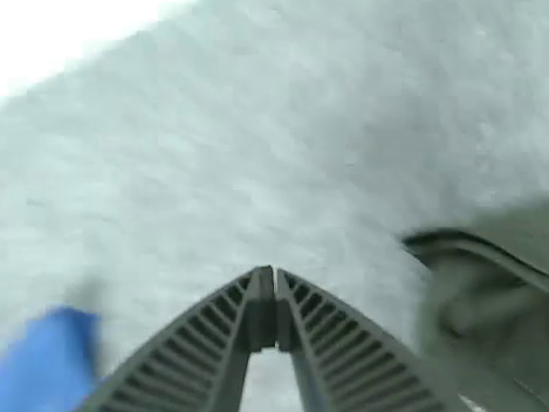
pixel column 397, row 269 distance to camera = 25.1 centimetres
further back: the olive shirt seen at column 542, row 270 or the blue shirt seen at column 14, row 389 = The blue shirt
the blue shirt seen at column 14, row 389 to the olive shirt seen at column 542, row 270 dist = 23.7 centimetres
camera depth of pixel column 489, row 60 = 25.8 centimetres
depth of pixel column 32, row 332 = 25.4 centimetres
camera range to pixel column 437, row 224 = 25.0 centimetres
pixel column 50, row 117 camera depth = 31.8 centimetres
